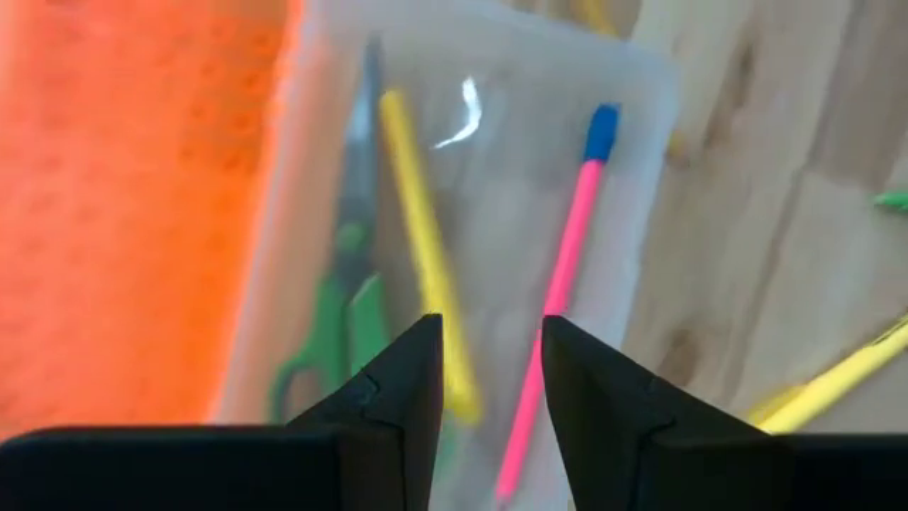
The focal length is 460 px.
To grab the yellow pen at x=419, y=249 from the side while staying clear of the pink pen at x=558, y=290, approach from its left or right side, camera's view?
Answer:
left
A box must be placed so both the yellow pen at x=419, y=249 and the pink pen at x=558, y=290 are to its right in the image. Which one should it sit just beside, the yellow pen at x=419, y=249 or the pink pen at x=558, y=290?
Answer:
the yellow pen
